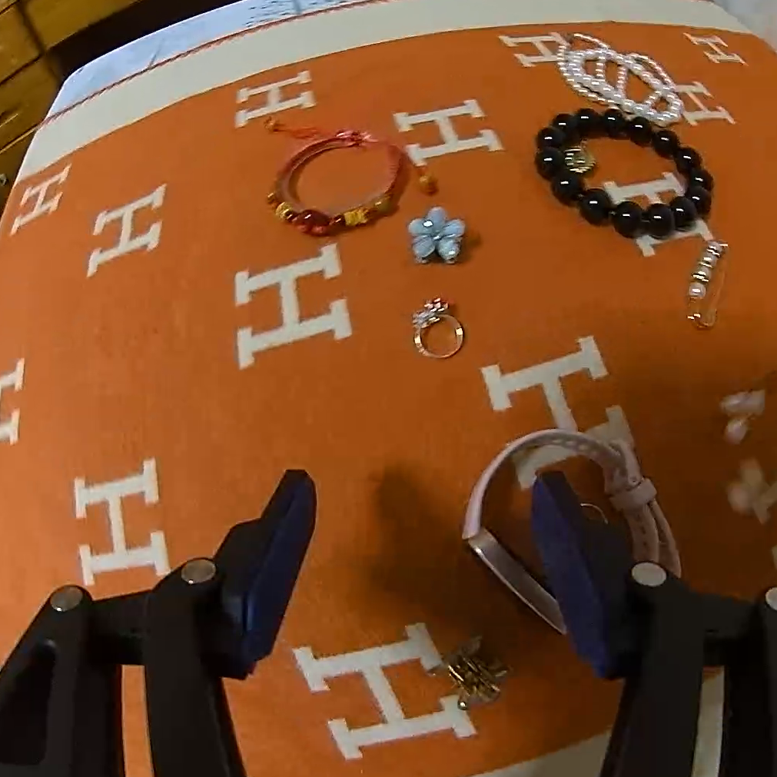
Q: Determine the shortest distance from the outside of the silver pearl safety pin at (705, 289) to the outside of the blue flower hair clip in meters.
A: Roughly 0.097 metres
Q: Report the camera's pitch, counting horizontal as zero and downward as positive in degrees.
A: Roughly 70 deg
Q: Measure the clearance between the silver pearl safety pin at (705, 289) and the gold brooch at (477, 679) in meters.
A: Roughly 0.146 metres
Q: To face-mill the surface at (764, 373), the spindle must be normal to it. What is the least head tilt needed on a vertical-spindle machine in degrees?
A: Roughly 0 deg
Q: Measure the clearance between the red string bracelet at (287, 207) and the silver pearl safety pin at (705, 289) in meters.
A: Roughly 0.129 metres
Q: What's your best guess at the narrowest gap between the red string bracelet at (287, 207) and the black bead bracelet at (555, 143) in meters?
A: Roughly 0.060 metres
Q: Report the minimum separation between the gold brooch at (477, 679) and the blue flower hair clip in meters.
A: Roughly 0.134 metres
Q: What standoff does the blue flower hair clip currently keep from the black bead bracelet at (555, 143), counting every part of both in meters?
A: Roughly 0.049 metres
